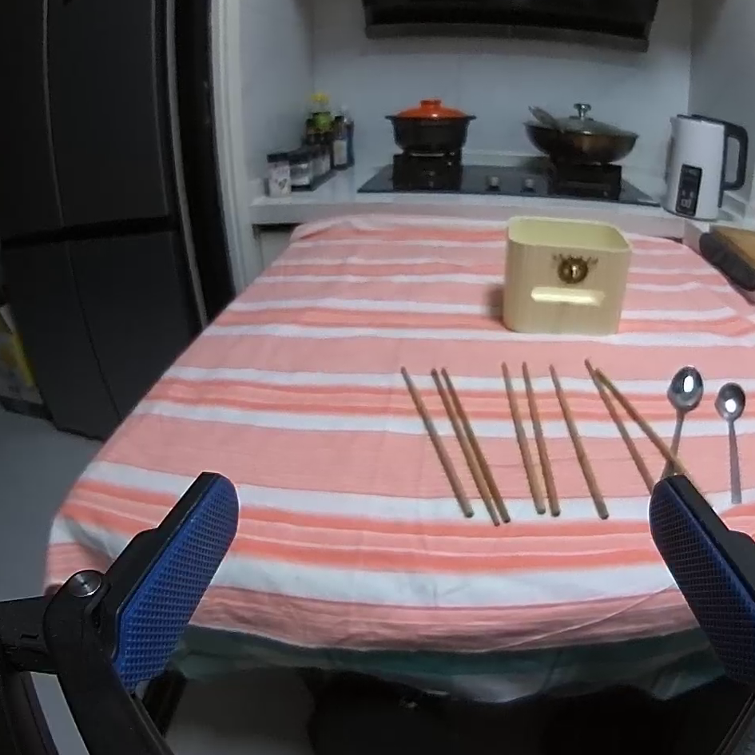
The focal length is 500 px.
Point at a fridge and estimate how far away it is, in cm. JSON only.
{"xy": [105, 257], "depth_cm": 110.5}
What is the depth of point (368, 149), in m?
1.563
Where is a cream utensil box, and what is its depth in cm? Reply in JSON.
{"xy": [566, 268], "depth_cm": 60.1}
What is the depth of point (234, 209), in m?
1.037
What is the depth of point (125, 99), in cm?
91.2
